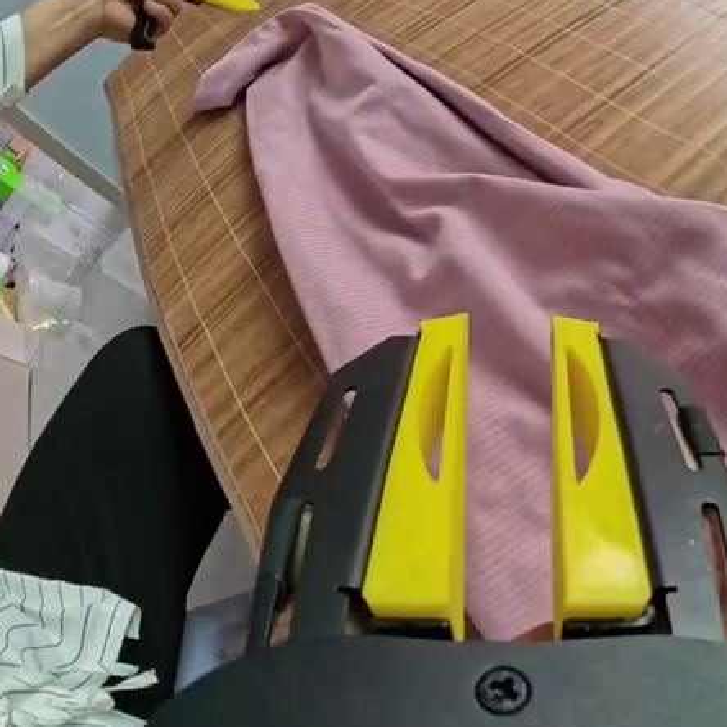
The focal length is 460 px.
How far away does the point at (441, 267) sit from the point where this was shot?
roughly 38.7 cm
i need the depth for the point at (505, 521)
roughly 30.7 cm
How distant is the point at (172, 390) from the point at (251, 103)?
roughly 41.5 cm
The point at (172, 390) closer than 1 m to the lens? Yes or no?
yes
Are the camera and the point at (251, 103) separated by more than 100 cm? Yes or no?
no
